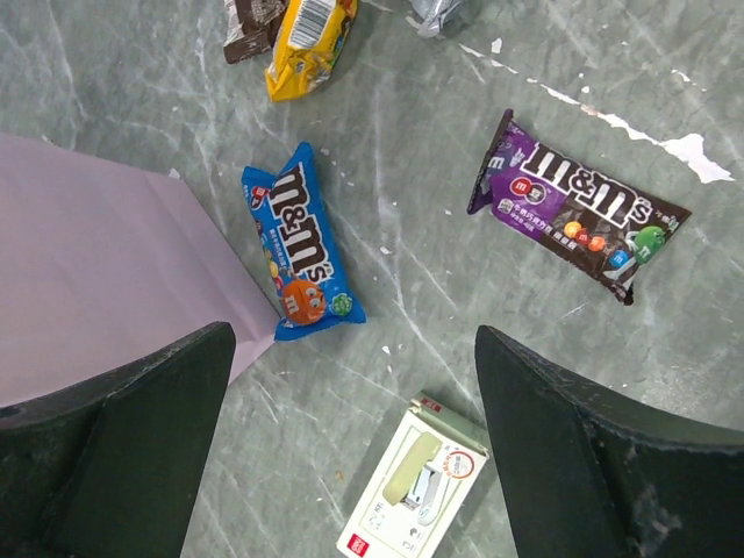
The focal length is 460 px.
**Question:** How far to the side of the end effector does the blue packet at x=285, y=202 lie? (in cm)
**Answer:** left: 6.0

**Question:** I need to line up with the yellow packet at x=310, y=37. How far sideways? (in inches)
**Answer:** left: 1.6

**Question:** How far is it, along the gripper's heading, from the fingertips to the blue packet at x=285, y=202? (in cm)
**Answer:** 15.1

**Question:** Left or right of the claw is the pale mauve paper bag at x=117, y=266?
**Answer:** left

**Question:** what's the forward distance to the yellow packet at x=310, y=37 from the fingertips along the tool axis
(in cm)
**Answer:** 21.5

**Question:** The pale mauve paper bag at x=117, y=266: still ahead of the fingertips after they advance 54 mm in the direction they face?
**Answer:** Yes

